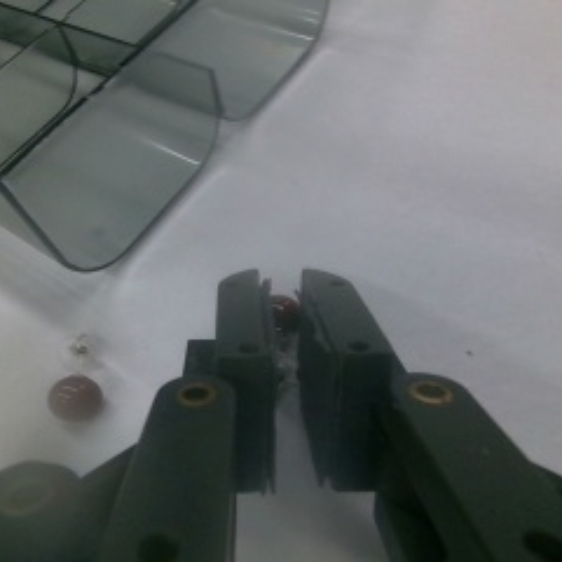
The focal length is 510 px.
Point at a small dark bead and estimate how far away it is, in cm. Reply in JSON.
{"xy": [76, 392], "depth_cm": 10.7}
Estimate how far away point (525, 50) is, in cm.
15.1
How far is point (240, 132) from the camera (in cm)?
15.3
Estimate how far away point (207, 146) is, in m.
0.147
